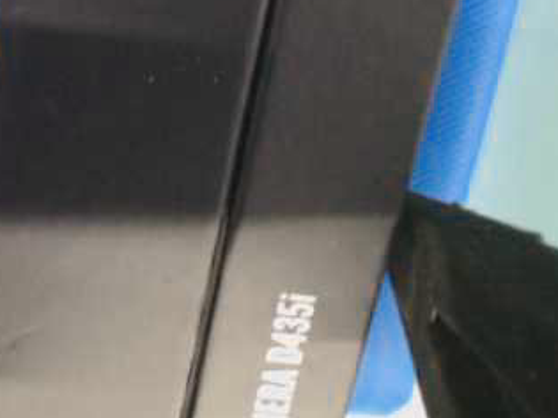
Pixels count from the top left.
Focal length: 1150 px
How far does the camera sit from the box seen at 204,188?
Estimated at 0.146 m.
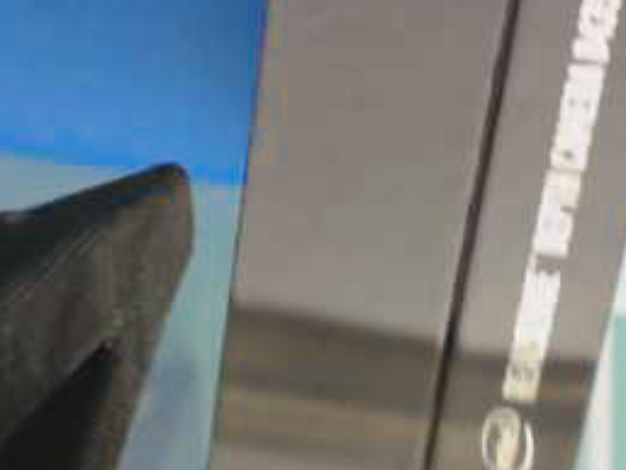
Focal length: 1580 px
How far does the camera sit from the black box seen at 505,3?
Estimated at 0.203 m.
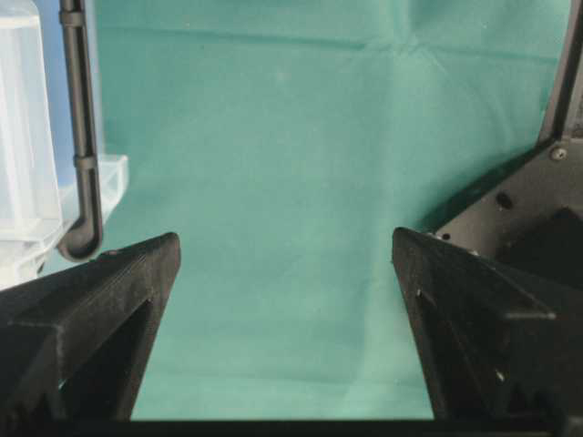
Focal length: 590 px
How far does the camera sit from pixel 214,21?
Estimated at 0.328 m.
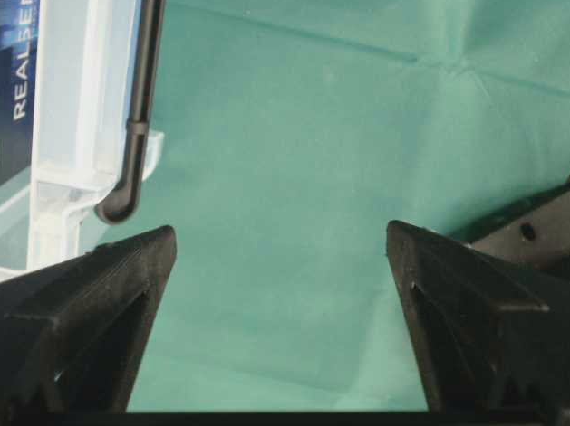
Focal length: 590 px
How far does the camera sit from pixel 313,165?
Estimated at 0.369 m.
